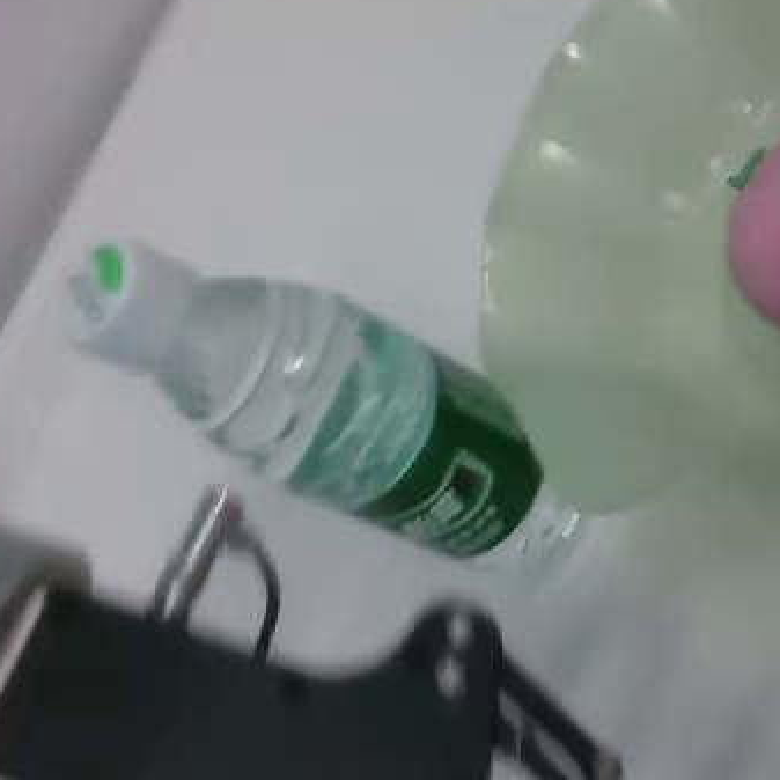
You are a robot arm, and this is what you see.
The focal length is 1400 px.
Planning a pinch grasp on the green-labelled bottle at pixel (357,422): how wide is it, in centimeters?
around 5.5 centimeters
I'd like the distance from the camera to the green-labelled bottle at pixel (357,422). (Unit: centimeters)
around 39.2 centimeters
